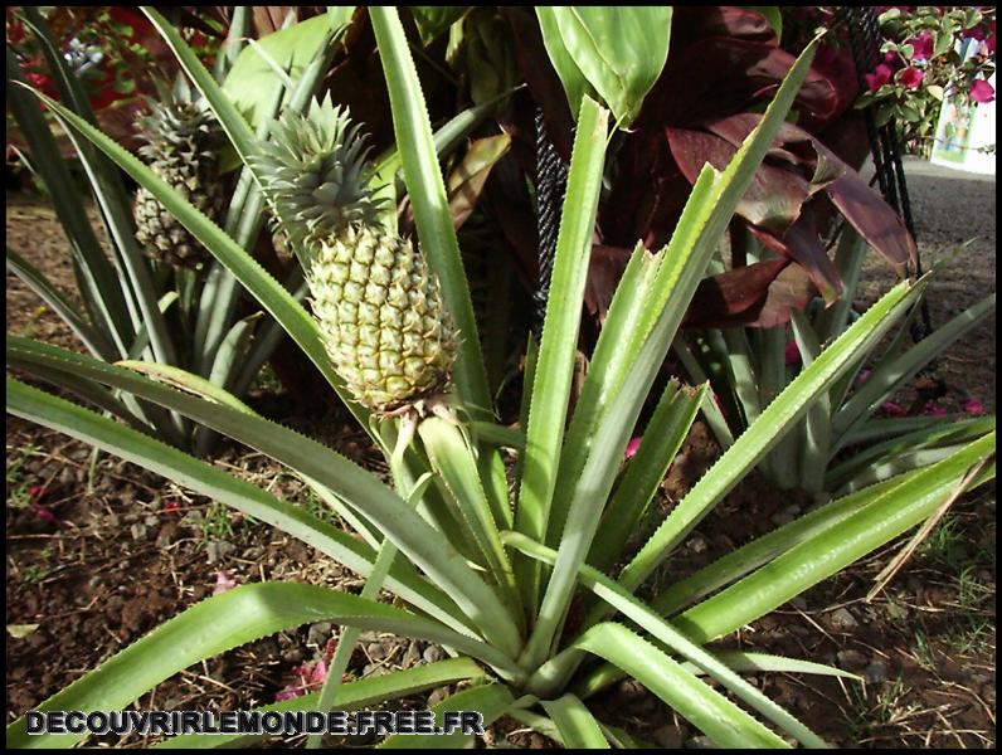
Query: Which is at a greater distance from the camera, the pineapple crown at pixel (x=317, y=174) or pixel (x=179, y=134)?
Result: pixel (x=179, y=134)
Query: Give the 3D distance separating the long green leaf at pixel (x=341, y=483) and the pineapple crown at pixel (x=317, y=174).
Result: 11.5 inches
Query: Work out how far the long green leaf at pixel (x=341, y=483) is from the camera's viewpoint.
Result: 25.8 inches
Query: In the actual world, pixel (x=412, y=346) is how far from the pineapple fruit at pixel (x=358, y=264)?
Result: 3.1 inches
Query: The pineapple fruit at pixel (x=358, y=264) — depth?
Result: 30.0 inches
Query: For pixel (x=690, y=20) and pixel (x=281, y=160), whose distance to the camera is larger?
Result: pixel (x=690, y=20)
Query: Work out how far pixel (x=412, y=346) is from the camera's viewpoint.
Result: 29.9 inches
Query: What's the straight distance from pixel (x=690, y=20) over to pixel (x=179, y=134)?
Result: 24.6 inches
